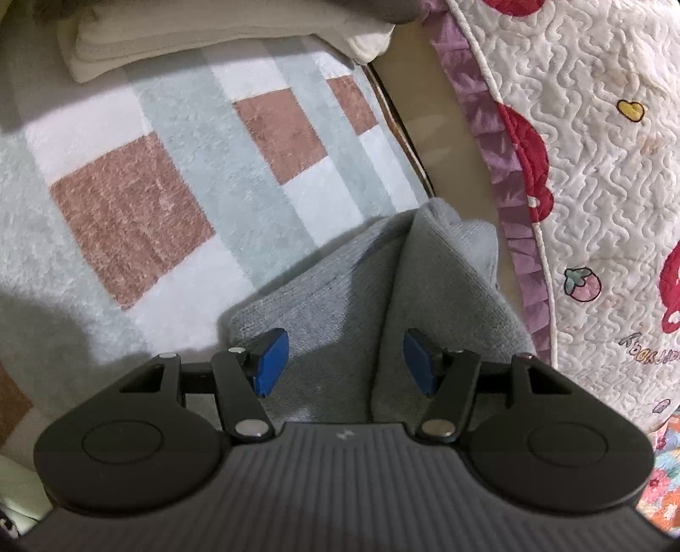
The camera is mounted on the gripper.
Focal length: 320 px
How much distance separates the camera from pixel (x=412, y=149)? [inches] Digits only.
16
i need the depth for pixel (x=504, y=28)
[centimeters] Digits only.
27
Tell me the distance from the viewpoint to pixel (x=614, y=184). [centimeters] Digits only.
31
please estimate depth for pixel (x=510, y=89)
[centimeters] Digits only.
31
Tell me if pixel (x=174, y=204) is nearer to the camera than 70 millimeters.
No.
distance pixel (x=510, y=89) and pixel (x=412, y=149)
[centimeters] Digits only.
16
